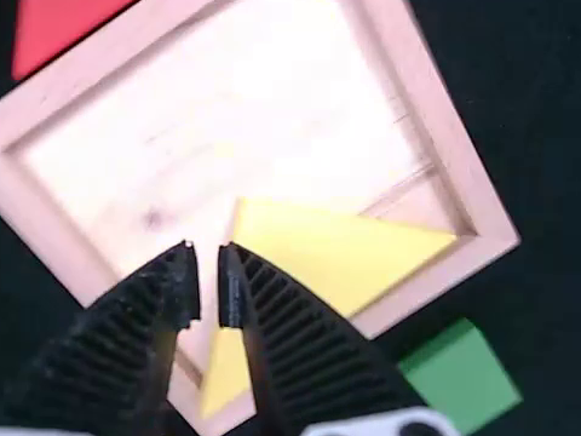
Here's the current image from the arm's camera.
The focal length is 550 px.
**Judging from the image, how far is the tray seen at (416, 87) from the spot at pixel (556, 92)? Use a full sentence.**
The estimated distance from the spot at pixel (556, 92) to the tray seen at (416, 87) is 5.1 centimeters.

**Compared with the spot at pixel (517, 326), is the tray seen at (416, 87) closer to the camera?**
Yep.

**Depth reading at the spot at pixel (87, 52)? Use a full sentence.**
The spot at pixel (87, 52) lies at roughly 13.9 centimeters from the camera.

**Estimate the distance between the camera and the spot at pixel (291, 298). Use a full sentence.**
Looking through the camera, the spot at pixel (291, 298) is about 11.4 centimeters away.

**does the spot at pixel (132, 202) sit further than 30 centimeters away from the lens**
Nope.

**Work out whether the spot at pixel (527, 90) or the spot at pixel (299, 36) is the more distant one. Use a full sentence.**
Of the spot at pixel (527, 90) and the spot at pixel (299, 36), the one sitting further away is the spot at pixel (527, 90).

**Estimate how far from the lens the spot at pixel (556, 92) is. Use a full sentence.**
The spot at pixel (556, 92) lies at roughly 18.6 centimeters from the camera.

